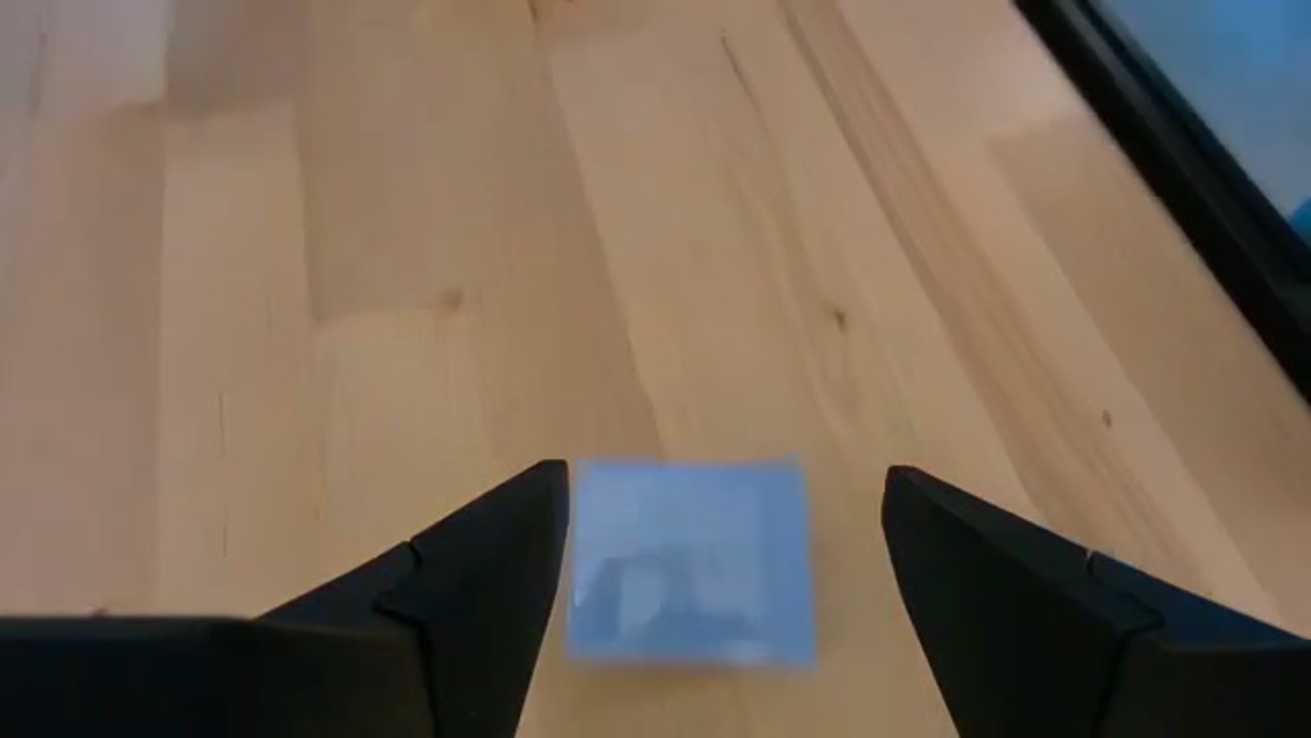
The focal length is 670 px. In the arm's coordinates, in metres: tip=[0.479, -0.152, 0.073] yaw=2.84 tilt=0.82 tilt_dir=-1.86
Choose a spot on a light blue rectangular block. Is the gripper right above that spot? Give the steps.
Light blue rectangular block: at (689, 591)
Going straight down, the gripper lands at: (709, 551)
Error right in the picture ≈ -0.005 m
Error up in the picture ≈ -0.008 m
Picture right, in the arm's axes = (cos(yaw), sin(yaw)) = (cos(2.84), sin(2.84)) = (-0.955, 0.297)
Picture up, in the arm's axes = (-sin(yaw), cos(yaw)) = (-0.297, -0.955)
Move = error right × picture right + error up × picture up = -0.005 × (-0.955, 0.297) + (-0.008) × (-0.297, -0.955) = (0.007, 0.006) m
New position = tip + move = (0.479, -0.152) + (0.007, 0.006) = (0.486, -0.146) m
Length of the move = √(0.007² + 0.006²) = 0.009 m
Lined up (within 0.02 m)? 0.009 < 0.02, so yes
